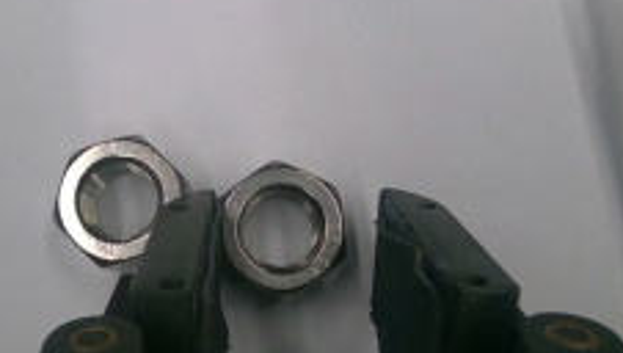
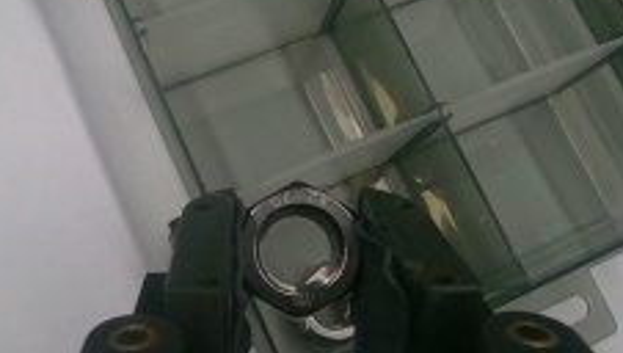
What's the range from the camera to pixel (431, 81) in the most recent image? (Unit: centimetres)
Around 20.5 cm.
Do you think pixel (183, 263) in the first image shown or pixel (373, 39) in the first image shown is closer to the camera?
Pixel (183, 263) in the first image shown.
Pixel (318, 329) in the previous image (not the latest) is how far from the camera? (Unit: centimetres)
Around 11.0 cm.
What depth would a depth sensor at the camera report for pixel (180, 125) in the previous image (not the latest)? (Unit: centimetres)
Around 11.3 cm.
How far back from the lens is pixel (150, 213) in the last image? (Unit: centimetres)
Around 17.5 cm.
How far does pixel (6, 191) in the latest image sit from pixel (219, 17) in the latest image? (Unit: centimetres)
Around 8.0 cm.
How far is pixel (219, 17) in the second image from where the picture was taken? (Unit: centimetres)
Around 15.8 cm.
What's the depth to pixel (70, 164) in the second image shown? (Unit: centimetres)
Around 17.3 cm.
